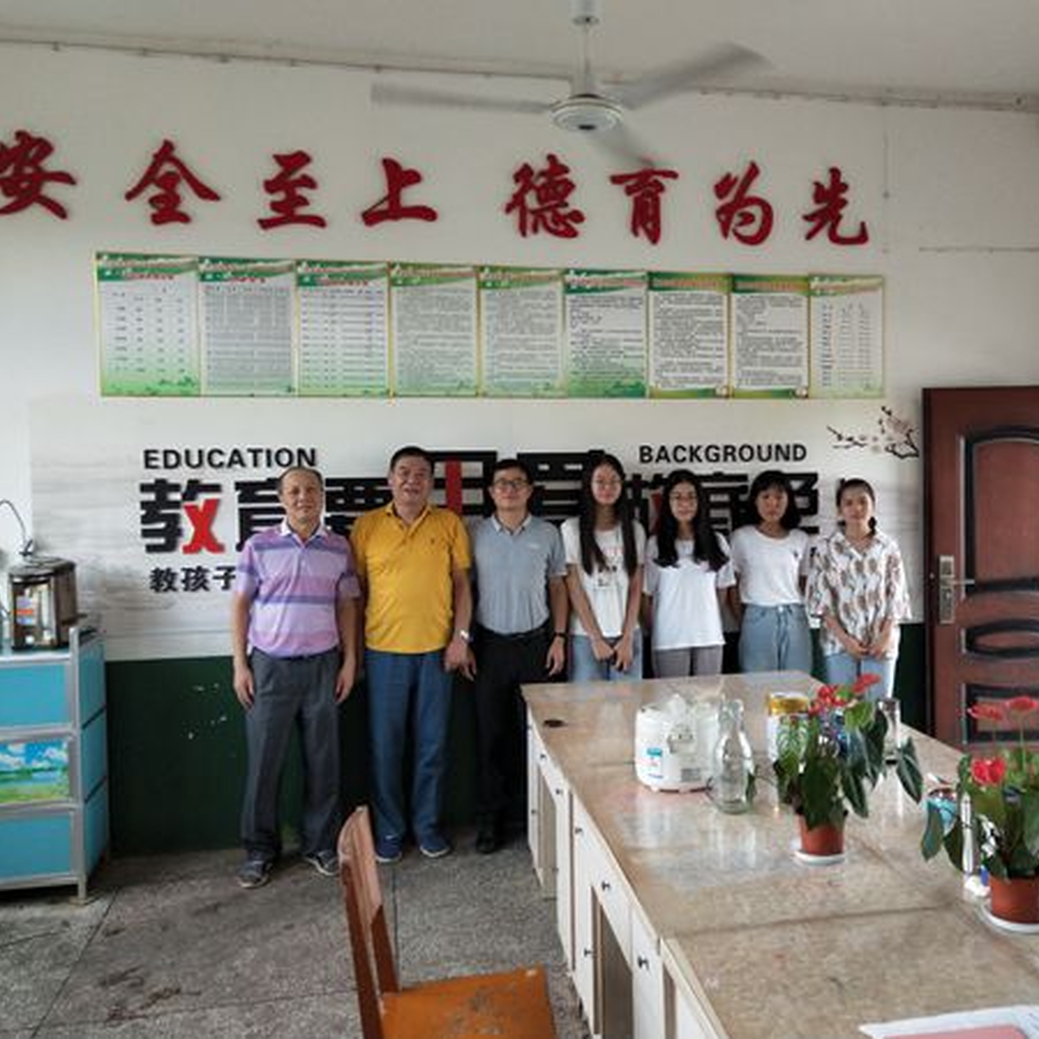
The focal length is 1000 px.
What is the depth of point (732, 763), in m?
2.296
